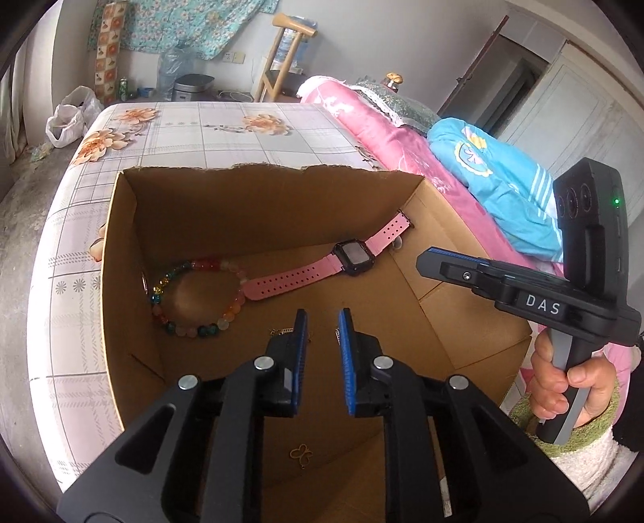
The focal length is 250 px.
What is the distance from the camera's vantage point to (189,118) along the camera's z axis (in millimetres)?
371

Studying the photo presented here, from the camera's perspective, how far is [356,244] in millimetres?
293

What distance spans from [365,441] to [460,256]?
0.579ft

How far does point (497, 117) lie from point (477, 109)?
0.330m

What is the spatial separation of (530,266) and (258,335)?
775mm

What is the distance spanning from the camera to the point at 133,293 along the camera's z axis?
0.120 metres

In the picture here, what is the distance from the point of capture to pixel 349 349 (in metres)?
0.088

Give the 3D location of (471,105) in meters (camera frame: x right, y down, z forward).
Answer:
(1.959, -2.003, 2.387)

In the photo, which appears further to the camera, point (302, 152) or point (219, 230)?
point (302, 152)

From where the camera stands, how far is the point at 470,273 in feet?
0.440

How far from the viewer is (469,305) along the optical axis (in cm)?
23.4

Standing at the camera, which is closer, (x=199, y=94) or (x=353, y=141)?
(x=353, y=141)

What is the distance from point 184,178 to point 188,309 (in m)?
0.111

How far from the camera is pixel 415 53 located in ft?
5.510

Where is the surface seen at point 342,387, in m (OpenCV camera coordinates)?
(0.017, 0.118, 0.199)

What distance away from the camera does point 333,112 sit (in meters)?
0.629

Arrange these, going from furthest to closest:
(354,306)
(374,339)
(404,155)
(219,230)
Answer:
(404,155) > (354,306) > (219,230) > (374,339)

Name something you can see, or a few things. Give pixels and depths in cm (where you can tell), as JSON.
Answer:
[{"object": "multicoloured bead bracelet", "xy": [193, 297]}, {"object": "butterfly-shaped gold pendant", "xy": [302, 452], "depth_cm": 15.1}, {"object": "pink-strapped watch", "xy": [352, 257], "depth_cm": 27.7}, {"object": "open cardboard box", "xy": [257, 209], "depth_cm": 19.7}, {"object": "flowered sheet", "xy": [201, 133], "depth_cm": 35.2}]
